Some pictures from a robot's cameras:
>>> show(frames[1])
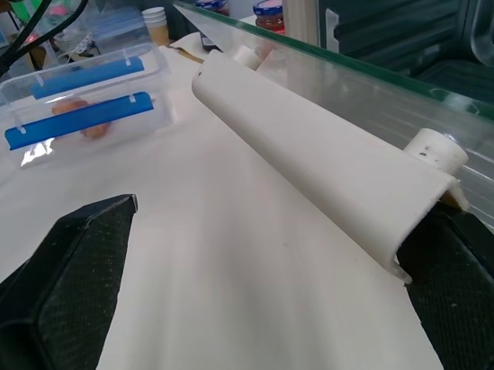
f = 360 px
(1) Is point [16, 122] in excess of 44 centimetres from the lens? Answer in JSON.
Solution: {"value": false}
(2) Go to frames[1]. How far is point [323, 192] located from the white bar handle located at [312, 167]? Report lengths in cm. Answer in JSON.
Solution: {"value_cm": 0.8}
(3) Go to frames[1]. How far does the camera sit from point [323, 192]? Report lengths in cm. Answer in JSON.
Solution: {"value_cm": 8.9}
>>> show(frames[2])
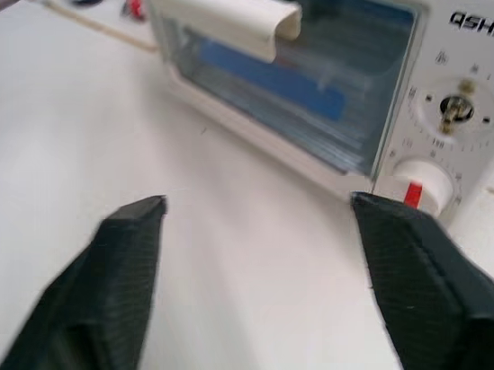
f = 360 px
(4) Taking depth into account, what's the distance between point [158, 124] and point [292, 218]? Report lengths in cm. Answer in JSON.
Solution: {"value_cm": 19.3}
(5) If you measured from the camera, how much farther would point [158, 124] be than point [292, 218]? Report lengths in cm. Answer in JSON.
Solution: {"value_cm": 10.0}
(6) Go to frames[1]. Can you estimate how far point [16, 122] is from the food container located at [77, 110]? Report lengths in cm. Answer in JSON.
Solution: {"value_cm": 5.7}
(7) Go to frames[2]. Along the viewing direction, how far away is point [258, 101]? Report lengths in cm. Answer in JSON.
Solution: {"value_cm": 32.6}
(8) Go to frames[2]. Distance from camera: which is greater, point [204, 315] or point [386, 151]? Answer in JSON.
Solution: {"value": "point [204, 315]"}
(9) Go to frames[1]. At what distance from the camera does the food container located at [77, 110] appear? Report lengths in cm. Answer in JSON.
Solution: {"value_cm": 35.0}
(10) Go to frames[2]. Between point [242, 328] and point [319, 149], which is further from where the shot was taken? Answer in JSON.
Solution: {"value": "point [319, 149]"}
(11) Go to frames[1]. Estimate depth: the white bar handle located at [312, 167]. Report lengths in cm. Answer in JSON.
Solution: {"value_cm": 9.3}
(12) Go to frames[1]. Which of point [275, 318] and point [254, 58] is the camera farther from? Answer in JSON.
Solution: {"value": "point [275, 318]"}
